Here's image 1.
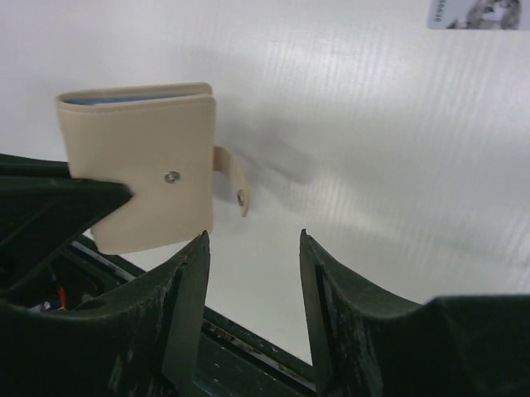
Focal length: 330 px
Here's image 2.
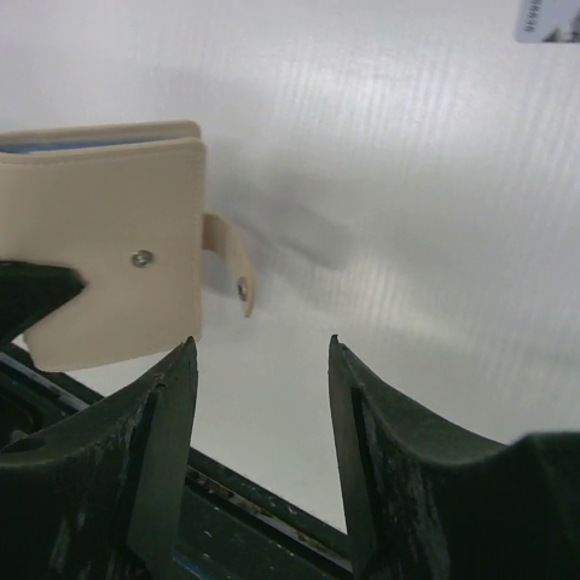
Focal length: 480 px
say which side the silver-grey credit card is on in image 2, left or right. right
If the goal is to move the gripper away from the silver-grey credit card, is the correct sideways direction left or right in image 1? left
